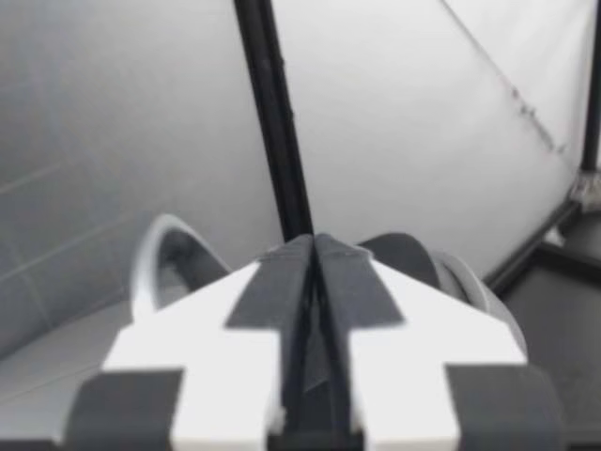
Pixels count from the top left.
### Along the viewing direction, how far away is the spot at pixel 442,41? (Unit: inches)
23 inches

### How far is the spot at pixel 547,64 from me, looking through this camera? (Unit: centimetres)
74 centimetres

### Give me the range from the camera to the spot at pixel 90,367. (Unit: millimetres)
312 millimetres

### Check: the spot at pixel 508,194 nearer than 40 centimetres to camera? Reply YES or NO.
NO

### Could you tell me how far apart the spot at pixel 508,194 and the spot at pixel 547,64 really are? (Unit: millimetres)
166 millimetres

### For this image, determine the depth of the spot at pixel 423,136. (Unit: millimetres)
601 millimetres

